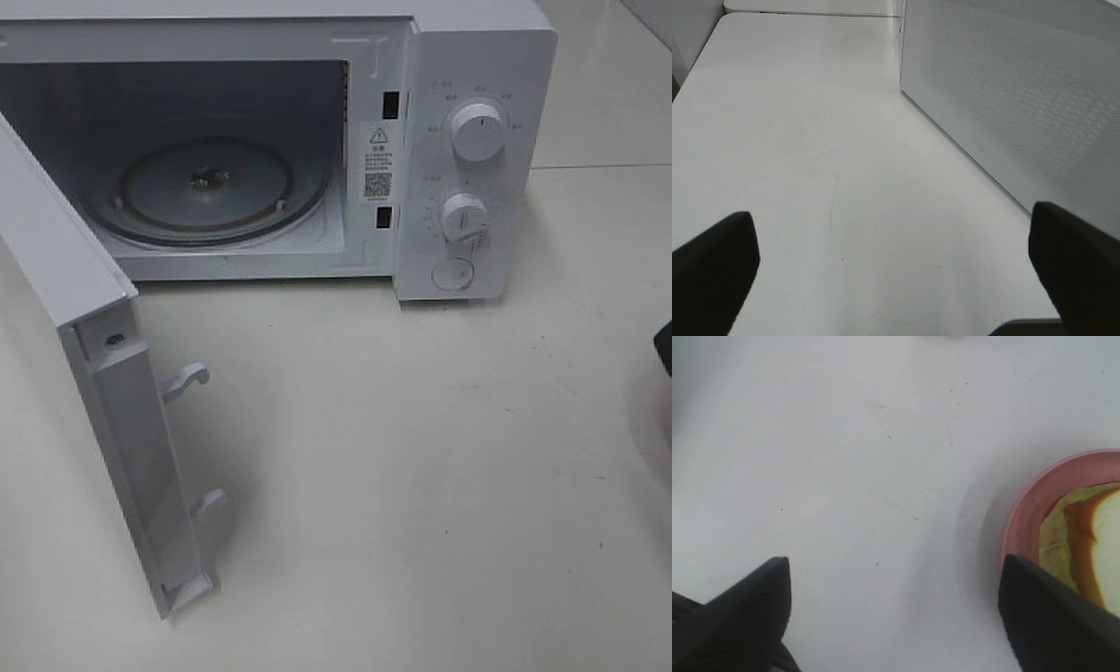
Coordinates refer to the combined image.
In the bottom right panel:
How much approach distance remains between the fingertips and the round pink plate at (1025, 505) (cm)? Approx. 18.2 cm.
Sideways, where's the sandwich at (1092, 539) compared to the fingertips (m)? 0.154 m right to line up with the sandwich at (1092, 539).
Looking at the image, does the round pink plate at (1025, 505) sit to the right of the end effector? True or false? true
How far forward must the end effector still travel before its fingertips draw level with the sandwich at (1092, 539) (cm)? 13.6 cm along the approach axis.
